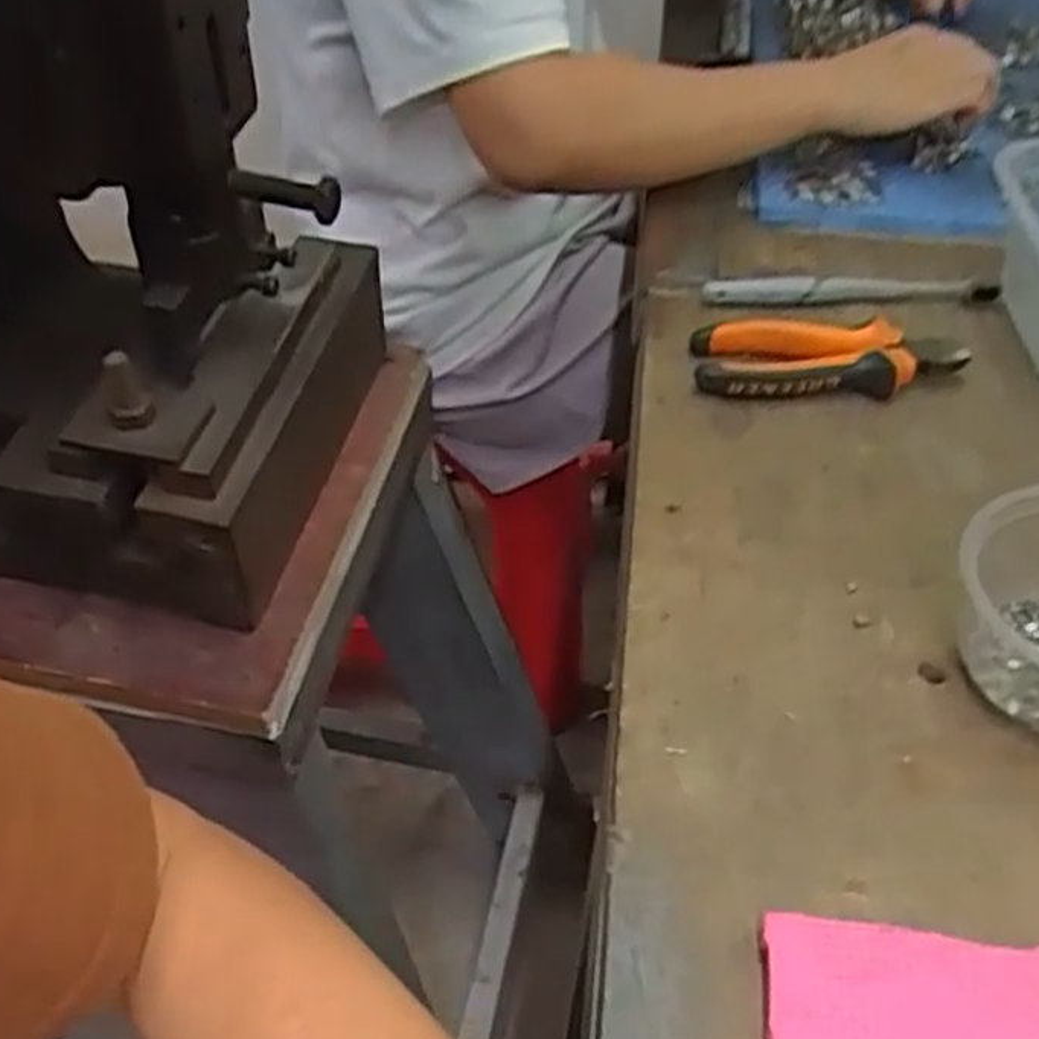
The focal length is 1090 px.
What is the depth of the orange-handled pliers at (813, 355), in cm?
61.8
